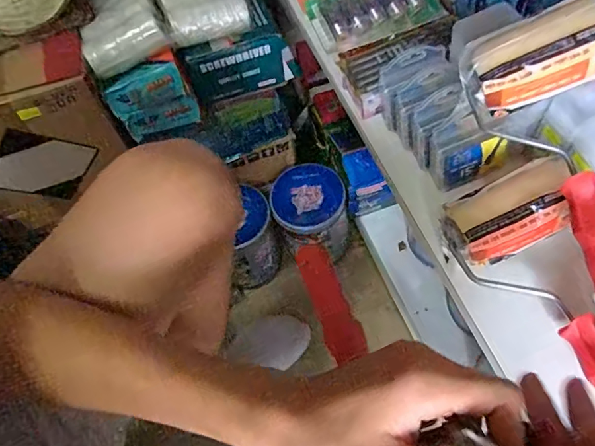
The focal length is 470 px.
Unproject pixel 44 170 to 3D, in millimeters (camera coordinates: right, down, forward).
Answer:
(-315, -66, 597)

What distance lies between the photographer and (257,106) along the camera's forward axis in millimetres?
653

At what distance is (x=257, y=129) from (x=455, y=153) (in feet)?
1.11

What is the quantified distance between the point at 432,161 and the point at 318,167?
12.60 inches

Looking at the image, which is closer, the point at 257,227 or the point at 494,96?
the point at 494,96

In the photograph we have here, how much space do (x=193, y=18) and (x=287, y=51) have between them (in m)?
0.12

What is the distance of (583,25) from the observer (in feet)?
1.09

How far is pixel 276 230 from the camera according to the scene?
72.4cm

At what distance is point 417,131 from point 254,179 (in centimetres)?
36.8

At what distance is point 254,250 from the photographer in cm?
73.5

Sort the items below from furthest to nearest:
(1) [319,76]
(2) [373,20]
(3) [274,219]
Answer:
(1) [319,76] → (3) [274,219] → (2) [373,20]

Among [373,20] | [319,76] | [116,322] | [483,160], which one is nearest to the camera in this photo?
[116,322]

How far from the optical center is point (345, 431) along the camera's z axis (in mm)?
224

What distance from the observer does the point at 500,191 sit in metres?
0.39

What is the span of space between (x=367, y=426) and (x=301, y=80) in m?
0.75

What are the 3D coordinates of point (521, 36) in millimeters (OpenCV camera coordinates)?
(174, -145, 355)

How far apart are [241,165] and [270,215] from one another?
3.72 inches

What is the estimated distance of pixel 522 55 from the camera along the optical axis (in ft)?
1.15

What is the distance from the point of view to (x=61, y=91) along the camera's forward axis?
1.657 ft

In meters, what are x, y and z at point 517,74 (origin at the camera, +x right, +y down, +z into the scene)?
(0.168, -0.113, 0.350)

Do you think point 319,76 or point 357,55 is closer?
point 357,55

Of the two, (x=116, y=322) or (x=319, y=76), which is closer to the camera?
(x=116, y=322)

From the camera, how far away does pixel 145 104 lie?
56.4cm
